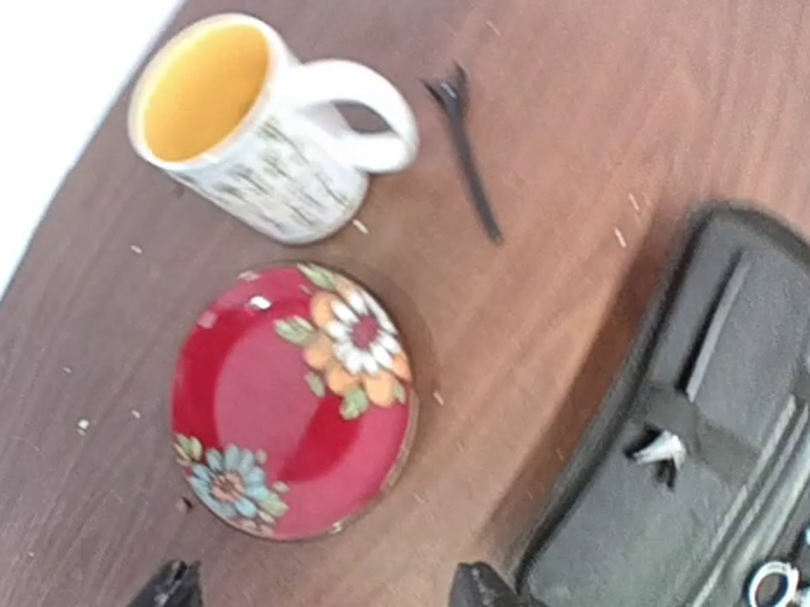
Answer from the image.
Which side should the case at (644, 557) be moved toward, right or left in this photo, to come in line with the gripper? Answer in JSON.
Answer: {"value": "left"}
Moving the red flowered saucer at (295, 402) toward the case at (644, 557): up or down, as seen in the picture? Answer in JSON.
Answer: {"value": "down"}
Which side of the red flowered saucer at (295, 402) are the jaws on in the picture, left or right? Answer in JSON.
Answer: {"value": "right"}
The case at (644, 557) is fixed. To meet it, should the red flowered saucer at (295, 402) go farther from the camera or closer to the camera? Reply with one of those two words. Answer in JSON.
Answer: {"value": "closer"}
